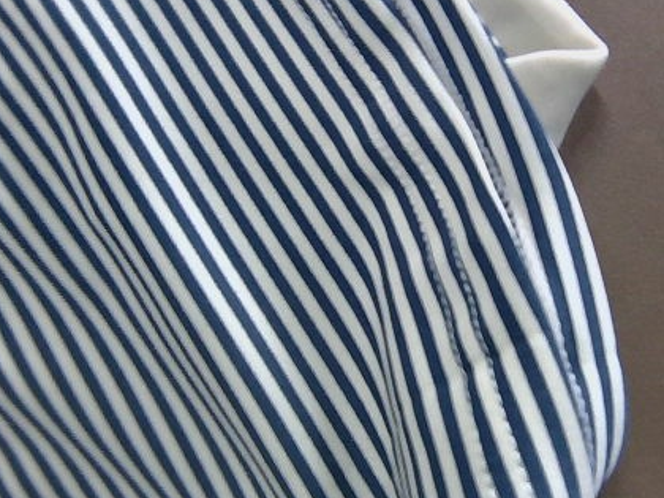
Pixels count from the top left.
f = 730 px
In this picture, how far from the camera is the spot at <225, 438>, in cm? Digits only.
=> 18
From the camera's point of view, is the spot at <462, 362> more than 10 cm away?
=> yes
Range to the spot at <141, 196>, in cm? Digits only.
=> 18
